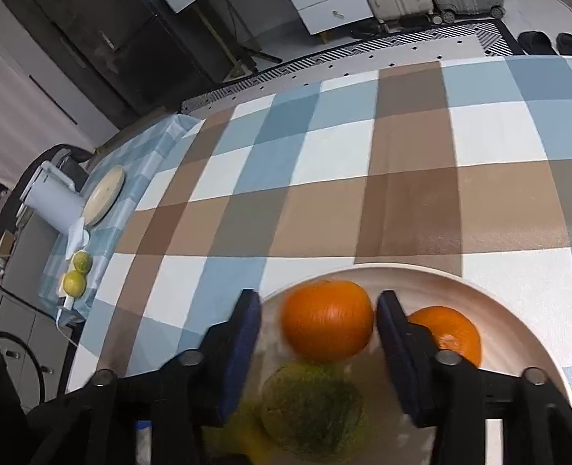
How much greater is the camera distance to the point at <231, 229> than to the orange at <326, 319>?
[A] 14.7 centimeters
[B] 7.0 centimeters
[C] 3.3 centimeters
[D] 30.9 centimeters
[A] 14.7 centimeters

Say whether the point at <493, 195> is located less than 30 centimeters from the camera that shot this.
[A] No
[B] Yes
[B] Yes

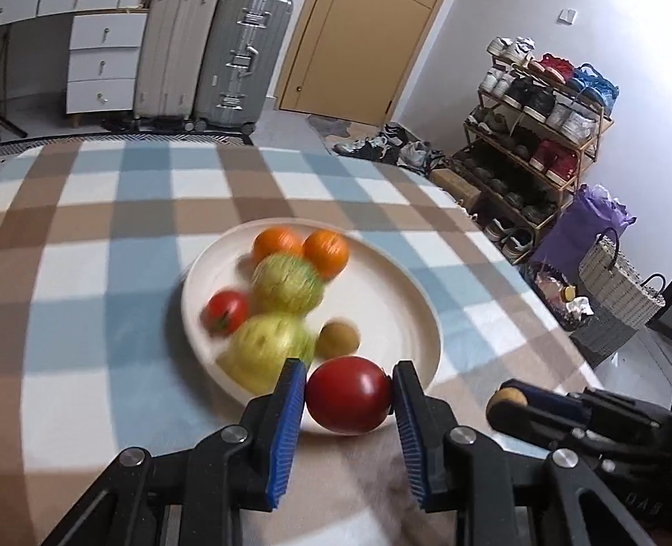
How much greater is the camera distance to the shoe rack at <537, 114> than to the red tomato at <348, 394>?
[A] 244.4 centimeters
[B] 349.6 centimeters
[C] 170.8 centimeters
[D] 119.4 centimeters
[D] 119.4 centimeters

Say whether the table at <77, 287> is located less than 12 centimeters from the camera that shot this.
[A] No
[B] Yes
[A] No

